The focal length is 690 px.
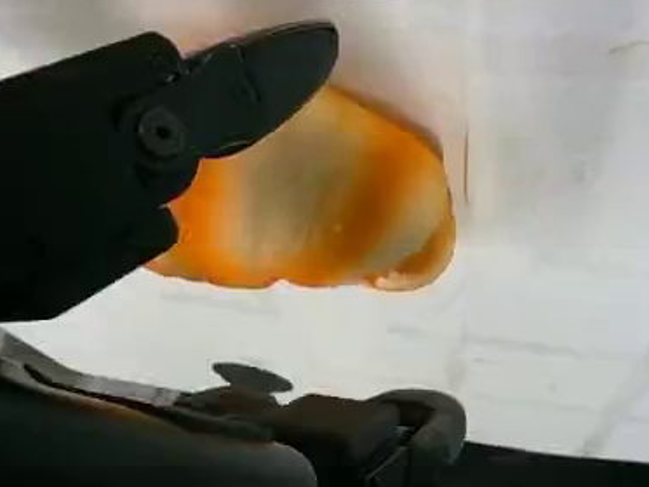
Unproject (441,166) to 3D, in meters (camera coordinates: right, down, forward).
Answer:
(0.032, -0.021, 0.192)

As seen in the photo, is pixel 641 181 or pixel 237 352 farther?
pixel 237 352

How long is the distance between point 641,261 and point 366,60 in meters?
0.119

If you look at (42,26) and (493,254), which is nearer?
(42,26)

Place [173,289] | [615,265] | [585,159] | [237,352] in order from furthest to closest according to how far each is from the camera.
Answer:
[237,352]
[173,289]
[615,265]
[585,159]

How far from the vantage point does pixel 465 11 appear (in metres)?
0.154

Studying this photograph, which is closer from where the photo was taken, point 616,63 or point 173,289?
point 616,63

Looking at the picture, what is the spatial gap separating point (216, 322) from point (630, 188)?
0.830 feet

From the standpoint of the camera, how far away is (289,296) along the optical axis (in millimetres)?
327

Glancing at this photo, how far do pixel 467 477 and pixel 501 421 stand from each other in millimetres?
388

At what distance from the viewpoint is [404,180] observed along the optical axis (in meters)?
0.179

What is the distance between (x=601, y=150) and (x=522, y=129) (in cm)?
2.2

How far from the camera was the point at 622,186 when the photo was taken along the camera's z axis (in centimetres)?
19.4

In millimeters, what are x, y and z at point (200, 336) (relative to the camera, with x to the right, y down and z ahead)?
(-77, 58, 423)

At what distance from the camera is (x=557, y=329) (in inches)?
11.28

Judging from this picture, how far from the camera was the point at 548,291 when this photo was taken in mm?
259

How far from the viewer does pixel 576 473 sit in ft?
2.428

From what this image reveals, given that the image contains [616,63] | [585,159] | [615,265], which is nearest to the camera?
[616,63]

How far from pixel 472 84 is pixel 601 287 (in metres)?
0.112

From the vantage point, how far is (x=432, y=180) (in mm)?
185

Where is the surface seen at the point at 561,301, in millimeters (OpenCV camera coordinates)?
(92, 23, 263)

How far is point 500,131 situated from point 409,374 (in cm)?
22.9

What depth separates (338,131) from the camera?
17.3 cm
